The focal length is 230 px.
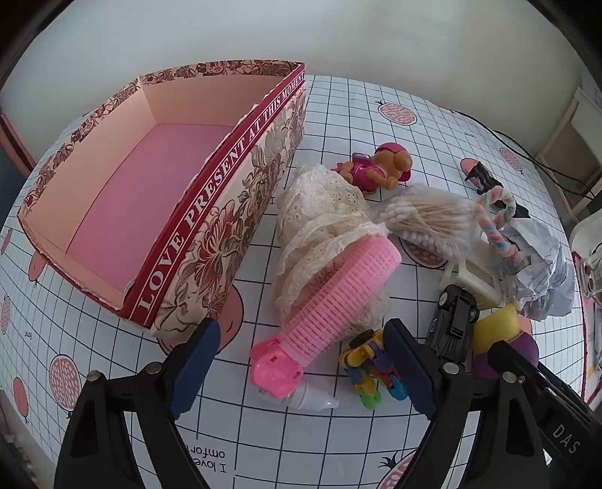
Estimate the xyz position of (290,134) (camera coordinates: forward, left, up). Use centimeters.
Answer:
(18.1, 0.9, 10.7)

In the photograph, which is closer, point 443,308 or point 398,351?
point 398,351

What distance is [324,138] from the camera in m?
0.234

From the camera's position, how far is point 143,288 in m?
0.070

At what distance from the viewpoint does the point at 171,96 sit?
0.205 metres

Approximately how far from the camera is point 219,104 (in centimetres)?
21.5

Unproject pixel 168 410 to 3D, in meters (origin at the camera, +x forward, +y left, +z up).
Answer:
(0.049, 0.039, -0.045)

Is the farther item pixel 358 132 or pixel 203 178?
pixel 358 132

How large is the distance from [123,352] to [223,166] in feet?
0.520

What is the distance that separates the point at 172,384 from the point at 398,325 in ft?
0.303

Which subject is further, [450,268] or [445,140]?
[445,140]

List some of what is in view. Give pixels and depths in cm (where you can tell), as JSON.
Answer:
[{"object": "pink hair roller", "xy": [339, 286]}, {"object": "black toy car", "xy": [452, 316], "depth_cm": 13.5}, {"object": "pastel fuzzy ring", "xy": [497, 226]}, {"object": "small white bottle", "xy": [309, 399], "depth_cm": 11.6}, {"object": "white toy chair", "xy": [474, 278]}, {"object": "open floral gift box", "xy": [226, 162], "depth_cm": 9.9}]

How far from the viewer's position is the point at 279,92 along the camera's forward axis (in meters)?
0.129

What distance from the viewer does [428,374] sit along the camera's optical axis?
0.204 feet

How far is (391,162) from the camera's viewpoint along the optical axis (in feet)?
0.607

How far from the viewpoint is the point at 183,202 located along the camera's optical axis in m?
0.079

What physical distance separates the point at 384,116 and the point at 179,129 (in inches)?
11.05

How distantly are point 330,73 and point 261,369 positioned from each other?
50.7 centimetres
